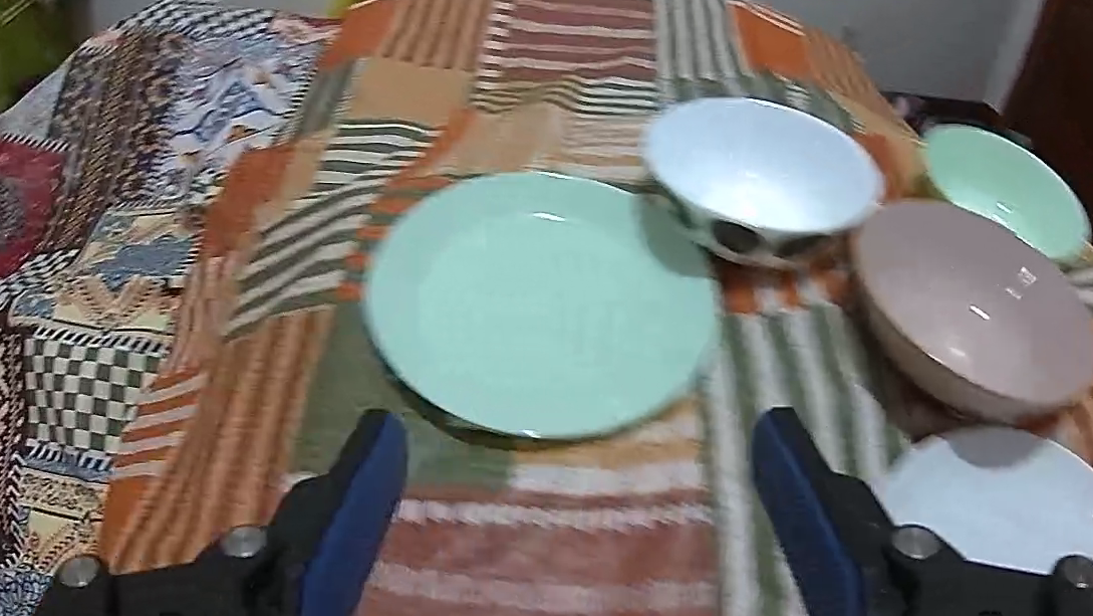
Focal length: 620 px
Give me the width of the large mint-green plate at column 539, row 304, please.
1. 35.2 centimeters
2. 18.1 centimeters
2

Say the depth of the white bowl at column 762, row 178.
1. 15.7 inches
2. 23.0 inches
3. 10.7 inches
1

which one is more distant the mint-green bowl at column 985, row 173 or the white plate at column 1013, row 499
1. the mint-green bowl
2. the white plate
1

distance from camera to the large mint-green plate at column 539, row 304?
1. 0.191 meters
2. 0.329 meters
2

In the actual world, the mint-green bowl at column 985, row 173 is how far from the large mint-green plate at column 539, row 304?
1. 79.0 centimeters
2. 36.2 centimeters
2

